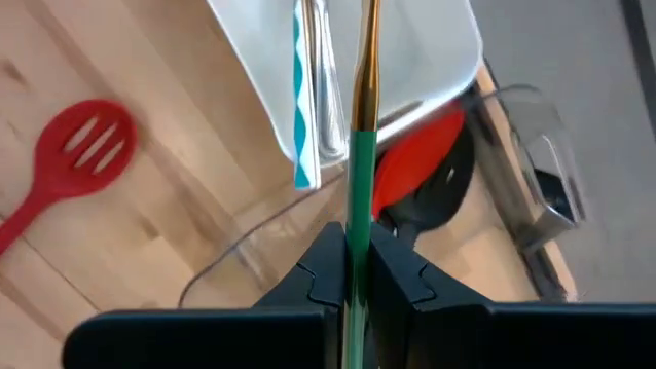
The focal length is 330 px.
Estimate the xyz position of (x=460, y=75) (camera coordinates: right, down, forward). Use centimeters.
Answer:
(8.4, -6.9, 21.2)

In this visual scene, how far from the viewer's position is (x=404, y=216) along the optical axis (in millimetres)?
281

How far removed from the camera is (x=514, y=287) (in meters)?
0.36

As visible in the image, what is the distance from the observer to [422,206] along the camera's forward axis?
0.935ft

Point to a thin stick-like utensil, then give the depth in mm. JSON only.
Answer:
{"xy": [361, 134], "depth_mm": 81}

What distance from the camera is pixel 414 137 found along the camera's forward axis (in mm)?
260

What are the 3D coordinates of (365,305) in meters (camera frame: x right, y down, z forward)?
(0.010, 0.033, 0.090)

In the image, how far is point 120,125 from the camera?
0.795 feet

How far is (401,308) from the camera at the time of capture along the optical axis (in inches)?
2.62

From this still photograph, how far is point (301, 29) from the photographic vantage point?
0.20 metres

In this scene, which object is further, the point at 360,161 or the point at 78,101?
the point at 78,101

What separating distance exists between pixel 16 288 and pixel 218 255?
0.16 metres

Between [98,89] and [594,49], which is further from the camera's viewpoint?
[594,49]

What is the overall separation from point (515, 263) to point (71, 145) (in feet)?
1.37

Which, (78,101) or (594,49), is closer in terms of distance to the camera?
(78,101)

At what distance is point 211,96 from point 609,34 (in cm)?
105.1

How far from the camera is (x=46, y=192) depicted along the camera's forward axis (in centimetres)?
24.5

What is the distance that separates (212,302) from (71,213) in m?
0.14
